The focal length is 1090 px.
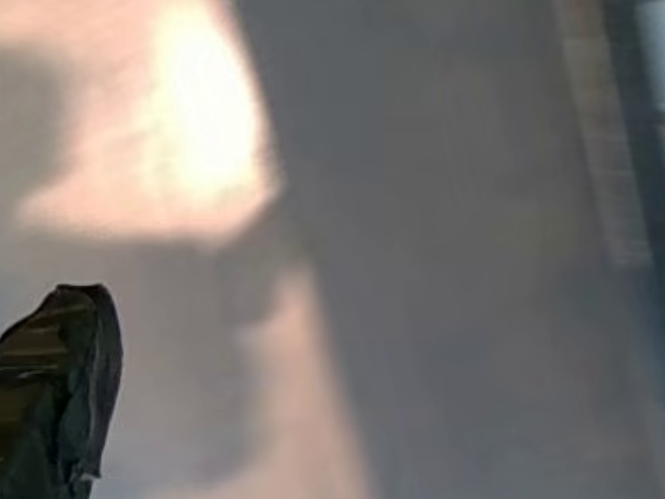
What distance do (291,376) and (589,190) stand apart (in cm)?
15.1

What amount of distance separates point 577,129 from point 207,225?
0.161 meters

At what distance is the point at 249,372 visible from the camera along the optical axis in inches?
18.16

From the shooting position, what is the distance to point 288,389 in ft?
1.523

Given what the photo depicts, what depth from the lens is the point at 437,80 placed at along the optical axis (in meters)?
0.456

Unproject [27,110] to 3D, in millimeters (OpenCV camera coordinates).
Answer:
(-115, -51, 437)

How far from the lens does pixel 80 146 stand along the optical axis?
442 millimetres

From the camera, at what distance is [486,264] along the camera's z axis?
1.538 ft

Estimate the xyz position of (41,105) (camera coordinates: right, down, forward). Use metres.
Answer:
(-0.109, -0.053, 0.438)

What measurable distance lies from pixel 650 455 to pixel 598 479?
0.027m

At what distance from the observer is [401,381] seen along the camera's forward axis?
47.1 cm

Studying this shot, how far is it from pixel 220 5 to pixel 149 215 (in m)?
0.086

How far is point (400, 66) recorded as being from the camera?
0.453m

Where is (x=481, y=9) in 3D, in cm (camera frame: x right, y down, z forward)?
(6.2, -9.7, 45.4)

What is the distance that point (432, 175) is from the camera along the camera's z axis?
0.461 meters

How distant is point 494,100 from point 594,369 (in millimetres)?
128

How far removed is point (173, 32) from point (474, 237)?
14.6 cm

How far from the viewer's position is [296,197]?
45.5cm
